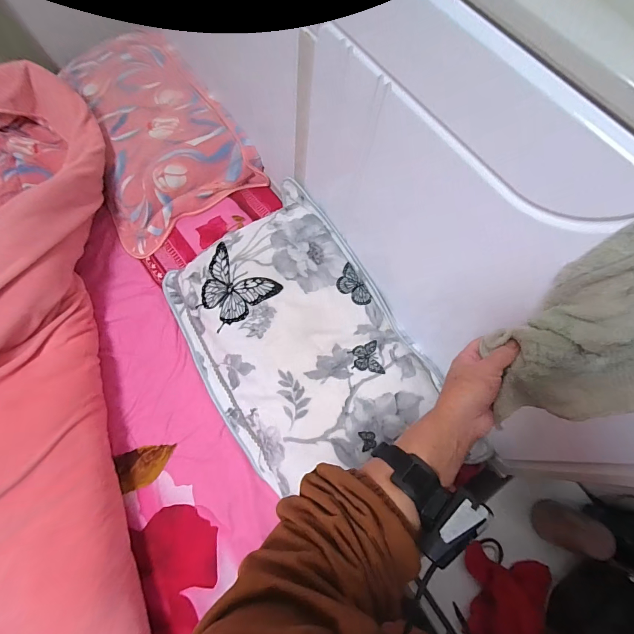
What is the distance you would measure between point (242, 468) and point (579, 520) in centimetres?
62.7

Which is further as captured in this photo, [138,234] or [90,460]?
[138,234]

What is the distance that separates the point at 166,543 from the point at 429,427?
0.596 metres

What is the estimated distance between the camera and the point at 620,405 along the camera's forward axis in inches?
13.60

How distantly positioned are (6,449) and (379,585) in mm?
631

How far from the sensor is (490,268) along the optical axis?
67.1 cm

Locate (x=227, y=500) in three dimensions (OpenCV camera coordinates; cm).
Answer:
(-17.9, 36.6, 67.2)

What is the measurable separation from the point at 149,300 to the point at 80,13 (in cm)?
117.3

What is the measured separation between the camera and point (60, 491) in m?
0.561

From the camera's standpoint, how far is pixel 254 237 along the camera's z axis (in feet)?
2.404

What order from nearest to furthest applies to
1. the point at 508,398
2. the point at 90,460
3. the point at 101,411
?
the point at 508,398
the point at 90,460
the point at 101,411

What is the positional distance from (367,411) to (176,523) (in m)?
0.438

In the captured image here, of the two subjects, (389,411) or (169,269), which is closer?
(389,411)

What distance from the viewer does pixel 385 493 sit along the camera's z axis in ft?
1.038

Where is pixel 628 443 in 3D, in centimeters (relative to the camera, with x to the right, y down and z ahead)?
(38.7, 15.7, 41.8)

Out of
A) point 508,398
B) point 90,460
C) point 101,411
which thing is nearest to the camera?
point 508,398

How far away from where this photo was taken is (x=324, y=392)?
636mm

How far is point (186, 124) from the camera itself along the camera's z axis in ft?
2.721

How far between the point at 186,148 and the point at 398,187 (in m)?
0.535

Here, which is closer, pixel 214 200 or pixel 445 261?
pixel 445 261

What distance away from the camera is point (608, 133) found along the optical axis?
28.0 cm

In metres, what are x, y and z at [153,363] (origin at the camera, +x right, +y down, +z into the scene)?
(-0.372, 0.106, 0.766)

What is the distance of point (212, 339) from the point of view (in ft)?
2.459
